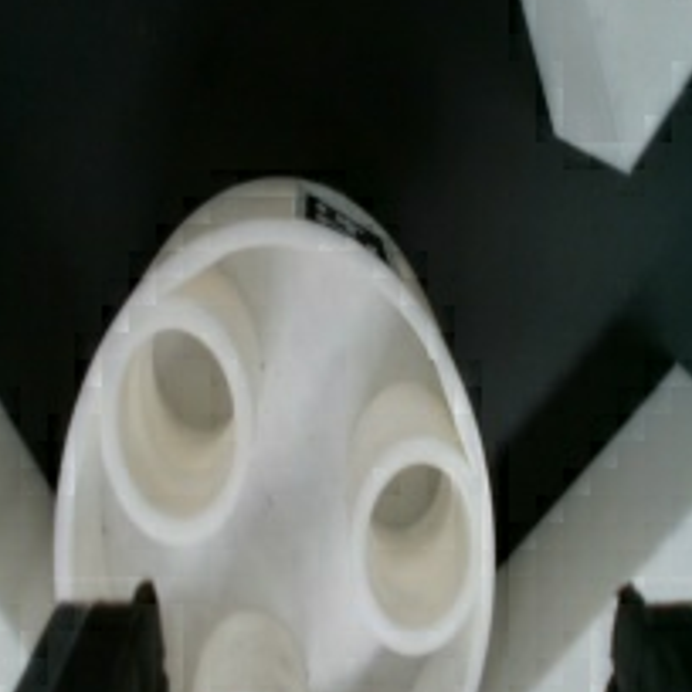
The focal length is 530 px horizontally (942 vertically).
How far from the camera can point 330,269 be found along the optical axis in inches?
5.23

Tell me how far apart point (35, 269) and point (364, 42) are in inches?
3.55

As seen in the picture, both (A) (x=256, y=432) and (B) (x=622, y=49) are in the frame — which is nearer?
(B) (x=622, y=49)

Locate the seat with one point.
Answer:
(290, 439)

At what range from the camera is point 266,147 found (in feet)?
0.446

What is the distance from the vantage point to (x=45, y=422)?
0.481 feet

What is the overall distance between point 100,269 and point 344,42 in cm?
7.1

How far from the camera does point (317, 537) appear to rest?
145 mm

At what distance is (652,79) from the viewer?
0.100 meters

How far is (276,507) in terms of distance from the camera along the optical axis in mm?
143

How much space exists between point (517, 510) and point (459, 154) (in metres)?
0.062

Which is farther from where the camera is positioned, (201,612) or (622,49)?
(201,612)

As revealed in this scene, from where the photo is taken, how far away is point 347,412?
140 millimetres

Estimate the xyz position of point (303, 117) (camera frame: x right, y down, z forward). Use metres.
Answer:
(-0.011, -0.032, 0.135)

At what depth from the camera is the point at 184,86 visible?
133mm

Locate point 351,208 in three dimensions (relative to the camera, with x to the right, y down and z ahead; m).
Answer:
(0.001, -0.019, 0.133)

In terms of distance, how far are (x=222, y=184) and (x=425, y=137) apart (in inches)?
2.07

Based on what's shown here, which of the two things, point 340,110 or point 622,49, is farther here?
point 340,110
